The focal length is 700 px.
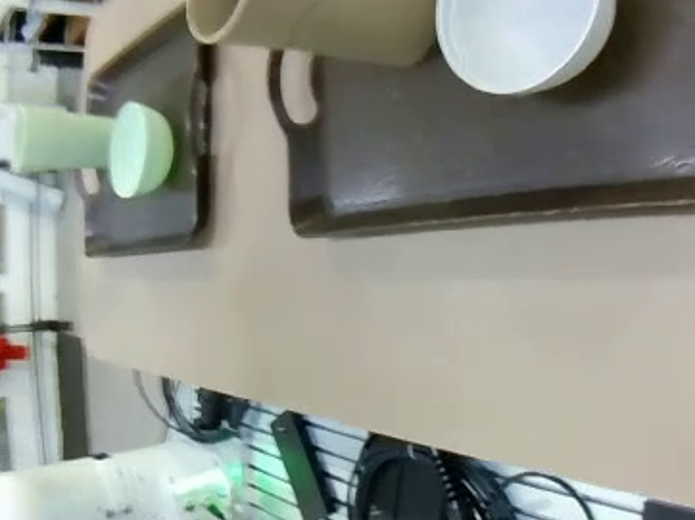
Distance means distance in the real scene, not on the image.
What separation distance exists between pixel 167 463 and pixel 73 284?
132.93 inches

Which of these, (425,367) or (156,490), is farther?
(156,490)

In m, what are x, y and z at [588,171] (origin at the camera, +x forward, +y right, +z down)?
(0.392, 0.140, -0.054)

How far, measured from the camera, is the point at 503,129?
0.440m

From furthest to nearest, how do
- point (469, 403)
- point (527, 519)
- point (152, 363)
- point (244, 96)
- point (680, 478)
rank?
point (152, 363) → point (244, 96) → point (527, 519) → point (469, 403) → point (680, 478)

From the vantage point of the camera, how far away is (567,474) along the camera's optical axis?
40.3 centimetres

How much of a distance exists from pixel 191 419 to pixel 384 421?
22.82 inches

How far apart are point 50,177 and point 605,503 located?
13.328ft

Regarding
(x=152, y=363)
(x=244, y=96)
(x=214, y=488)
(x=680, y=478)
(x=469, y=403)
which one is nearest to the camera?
(x=680, y=478)

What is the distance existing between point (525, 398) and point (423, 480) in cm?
28.9

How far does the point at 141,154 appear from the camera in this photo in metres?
0.772

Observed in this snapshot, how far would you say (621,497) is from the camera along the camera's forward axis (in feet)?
1.710

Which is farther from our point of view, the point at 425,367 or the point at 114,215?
the point at 114,215

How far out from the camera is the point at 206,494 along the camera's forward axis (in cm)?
97.5

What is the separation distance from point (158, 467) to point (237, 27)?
751 mm

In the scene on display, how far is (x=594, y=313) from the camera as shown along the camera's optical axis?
1.286ft

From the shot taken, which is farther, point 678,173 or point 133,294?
point 133,294

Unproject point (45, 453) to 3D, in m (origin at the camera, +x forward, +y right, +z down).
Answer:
(4.041, -1.945, 1.185)

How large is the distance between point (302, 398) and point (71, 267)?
3796 millimetres

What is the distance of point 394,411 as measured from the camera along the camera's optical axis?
0.526 metres

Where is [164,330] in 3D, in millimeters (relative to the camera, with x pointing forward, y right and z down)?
(859, -232, 86)

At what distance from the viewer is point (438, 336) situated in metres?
0.491

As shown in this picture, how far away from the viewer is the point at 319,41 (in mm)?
439
